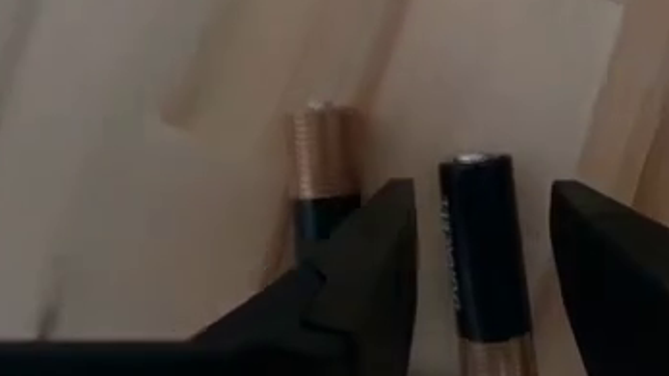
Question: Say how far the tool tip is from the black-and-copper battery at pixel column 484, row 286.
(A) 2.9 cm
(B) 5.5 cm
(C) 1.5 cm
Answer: C

